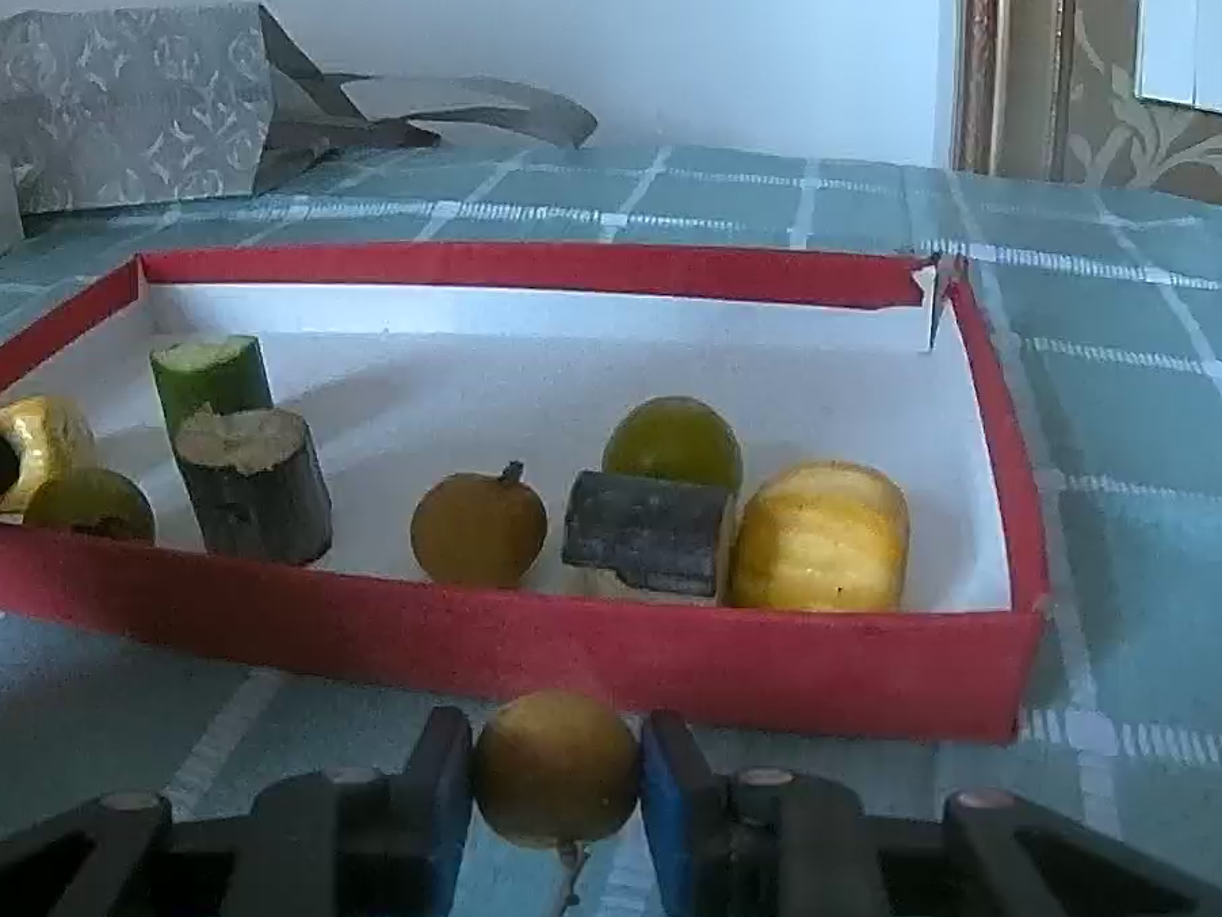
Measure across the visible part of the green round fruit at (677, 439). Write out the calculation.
Physical size ~ 3.1 cm
Edges: (616, 428), (739, 451)
Size in the image = sqrt((739 - 616)**2 + (451 - 428)**2) = 125 px
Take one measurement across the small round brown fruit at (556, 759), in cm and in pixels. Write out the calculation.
Physical size ~ 2.2 cm
Edges: (556, 691), (556, 849)
Size in the image = 849 - 691 = 158 px
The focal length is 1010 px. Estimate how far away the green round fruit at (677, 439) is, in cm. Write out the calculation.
Depth = focal length * physical size / size in the image = 1010 * 3.1 / 125 = 25.0 cm
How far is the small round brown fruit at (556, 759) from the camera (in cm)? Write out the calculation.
Depth = focal length * physical size / size in the image = 1010 * 2.2 / 158 = 14.1 cm
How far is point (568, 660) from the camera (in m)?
0.191
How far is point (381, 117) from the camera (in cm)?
64.6
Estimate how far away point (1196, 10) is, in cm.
53.8
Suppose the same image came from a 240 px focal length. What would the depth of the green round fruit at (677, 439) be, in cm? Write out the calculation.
Depth = focal length * physical size / size in the image = 240 * 3.1 / 125 = 6.0 cm
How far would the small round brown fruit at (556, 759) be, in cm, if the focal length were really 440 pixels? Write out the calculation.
Depth = focal length * physical size / size in the image = 440 * 2.2 / 158 = 6.1 cm
